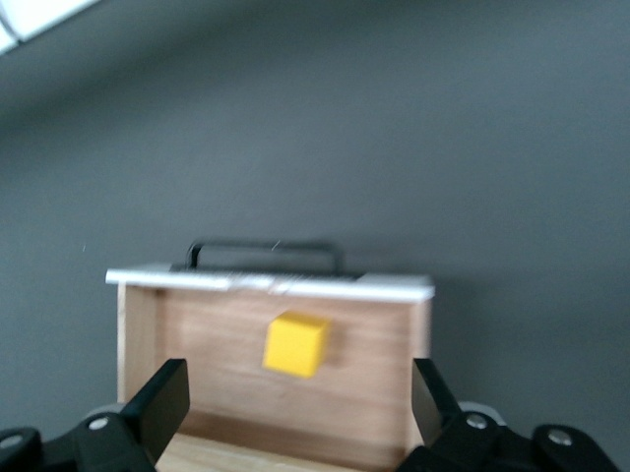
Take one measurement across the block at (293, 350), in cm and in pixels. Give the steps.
Real size: about 6.0 cm
Opposite edges: (289, 373), (302, 314)
Size in pixels = sqrt((302 - 289)^2 + (373 - 314)^2) = 60 px
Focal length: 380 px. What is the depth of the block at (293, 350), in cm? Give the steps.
Distance from the camera = focal length * real size / size in pixels = 380 * 6.0 / 60 = 38.0 cm
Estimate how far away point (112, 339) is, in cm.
58.6
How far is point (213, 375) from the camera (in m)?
0.43
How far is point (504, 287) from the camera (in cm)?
46.8
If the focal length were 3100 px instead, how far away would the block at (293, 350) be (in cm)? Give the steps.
Distance from the camera = focal length * real size / size in pixels = 3100 * 6.0 / 60 = 310.0 cm
